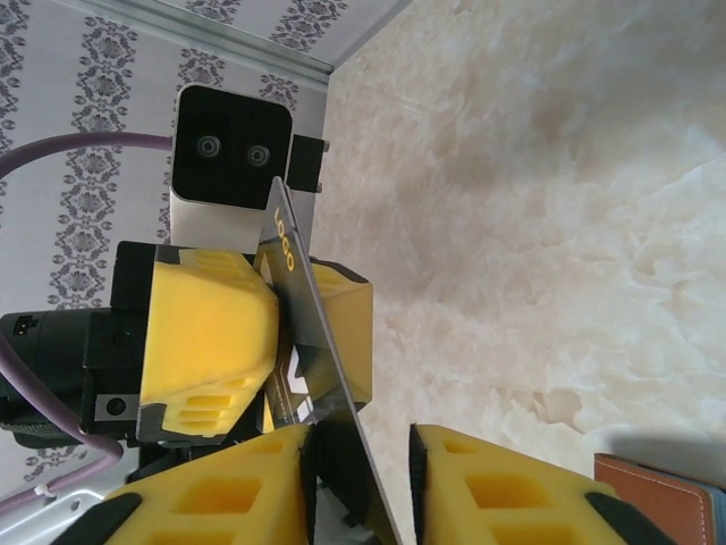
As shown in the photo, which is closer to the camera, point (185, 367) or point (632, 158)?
point (185, 367)

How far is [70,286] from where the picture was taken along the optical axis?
65.9cm

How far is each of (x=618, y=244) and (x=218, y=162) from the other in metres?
0.247

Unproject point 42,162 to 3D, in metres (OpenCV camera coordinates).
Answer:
(-0.465, -0.166, 0.639)

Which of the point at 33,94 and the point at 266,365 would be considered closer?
the point at 266,365

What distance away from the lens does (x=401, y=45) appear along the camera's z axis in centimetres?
56.3

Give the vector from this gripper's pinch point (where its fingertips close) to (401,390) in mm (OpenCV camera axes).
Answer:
(40, 85, 385)

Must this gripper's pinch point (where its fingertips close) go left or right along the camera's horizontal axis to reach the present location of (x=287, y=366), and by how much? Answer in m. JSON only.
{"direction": "left", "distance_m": 0.019}

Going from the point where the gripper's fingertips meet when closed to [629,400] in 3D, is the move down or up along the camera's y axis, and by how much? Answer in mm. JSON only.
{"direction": "down", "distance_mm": 39}

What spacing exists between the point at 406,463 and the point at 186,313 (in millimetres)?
405

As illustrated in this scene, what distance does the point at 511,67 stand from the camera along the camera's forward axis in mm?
385

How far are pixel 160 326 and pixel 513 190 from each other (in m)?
0.327

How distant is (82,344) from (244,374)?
15.4 centimetres

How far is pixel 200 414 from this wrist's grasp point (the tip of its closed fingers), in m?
0.051

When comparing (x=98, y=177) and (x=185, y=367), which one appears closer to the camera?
(x=185, y=367)

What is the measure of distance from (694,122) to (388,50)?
0.430 m

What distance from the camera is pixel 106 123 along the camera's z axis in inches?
26.56

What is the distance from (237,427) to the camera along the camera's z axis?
157 millimetres

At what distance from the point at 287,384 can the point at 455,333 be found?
1.051ft

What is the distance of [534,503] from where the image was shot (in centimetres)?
6.5

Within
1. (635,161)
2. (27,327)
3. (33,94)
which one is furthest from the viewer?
(33,94)

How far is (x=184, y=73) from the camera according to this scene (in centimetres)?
72.3

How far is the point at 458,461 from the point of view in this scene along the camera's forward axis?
0.072m

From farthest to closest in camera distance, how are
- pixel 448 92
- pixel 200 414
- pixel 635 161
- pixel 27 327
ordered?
pixel 448 92 > pixel 635 161 > pixel 27 327 > pixel 200 414

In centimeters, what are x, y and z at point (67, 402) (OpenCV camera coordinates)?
(-13.6, 5.8, 20.3)

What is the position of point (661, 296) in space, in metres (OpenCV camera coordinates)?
(0.173, 0.011, 0.256)

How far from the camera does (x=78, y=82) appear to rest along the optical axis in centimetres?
65.7
